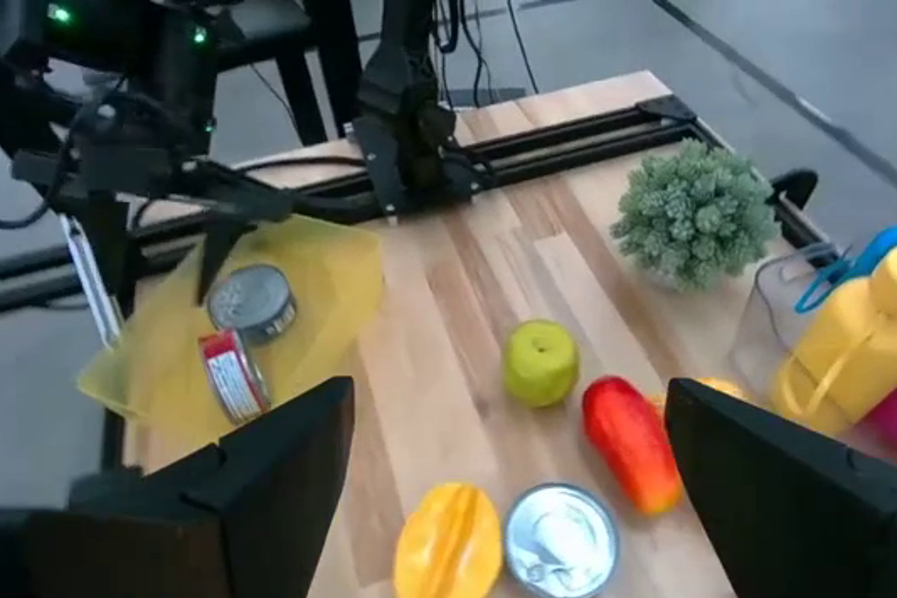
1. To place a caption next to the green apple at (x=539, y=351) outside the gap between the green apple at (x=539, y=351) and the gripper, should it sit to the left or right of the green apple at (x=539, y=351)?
right
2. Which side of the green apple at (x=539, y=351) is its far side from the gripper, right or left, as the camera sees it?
right
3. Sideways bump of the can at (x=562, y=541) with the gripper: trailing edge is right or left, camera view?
left
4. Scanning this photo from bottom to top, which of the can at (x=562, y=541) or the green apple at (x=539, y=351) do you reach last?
the green apple
